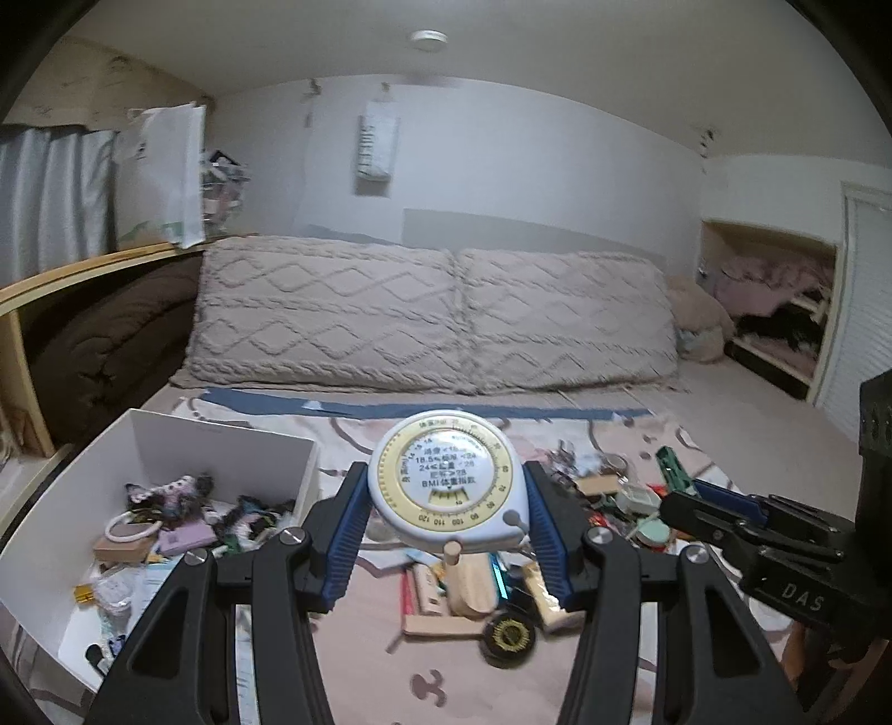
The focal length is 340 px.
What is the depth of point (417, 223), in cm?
114.3
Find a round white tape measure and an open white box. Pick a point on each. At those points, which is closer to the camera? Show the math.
Round white tape measure: pixel (446, 480), depth ≈ 10.7 cm
Open white box: pixel (223, 441), depth ≈ 32.3 cm
Depths: 10.7 < 32.3
Closer: round white tape measure
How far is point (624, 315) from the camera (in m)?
0.853
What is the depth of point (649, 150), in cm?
104.6
